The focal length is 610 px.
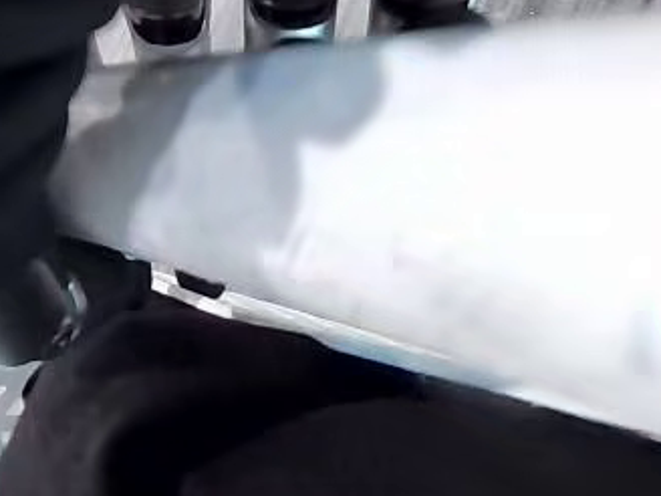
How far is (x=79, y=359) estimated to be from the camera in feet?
0.367

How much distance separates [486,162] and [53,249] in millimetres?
66

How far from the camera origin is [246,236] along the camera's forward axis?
8.9 cm

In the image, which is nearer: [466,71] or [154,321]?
[466,71]

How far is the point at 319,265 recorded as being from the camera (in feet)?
0.273

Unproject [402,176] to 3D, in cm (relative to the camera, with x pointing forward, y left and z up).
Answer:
(7.3, -0.8, 0.9)

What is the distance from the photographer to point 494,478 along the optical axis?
104mm

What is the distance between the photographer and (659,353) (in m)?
0.061

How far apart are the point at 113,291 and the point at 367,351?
0.162ft

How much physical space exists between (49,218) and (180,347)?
35 millimetres

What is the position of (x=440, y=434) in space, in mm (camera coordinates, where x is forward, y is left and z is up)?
(109, -18, -31)

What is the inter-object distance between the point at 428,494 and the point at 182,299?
6.1cm

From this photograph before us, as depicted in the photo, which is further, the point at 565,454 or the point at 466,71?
the point at 565,454

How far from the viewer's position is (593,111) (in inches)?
2.55

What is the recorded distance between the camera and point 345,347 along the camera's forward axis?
0.380ft

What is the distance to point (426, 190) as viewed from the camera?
2.83 inches

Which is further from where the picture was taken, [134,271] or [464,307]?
[134,271]

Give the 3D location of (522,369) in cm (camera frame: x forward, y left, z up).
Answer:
(7.0, -2.0, -1.3)

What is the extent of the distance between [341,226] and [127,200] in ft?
0.138

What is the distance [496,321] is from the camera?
6.9cm

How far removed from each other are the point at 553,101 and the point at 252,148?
0.126 ft
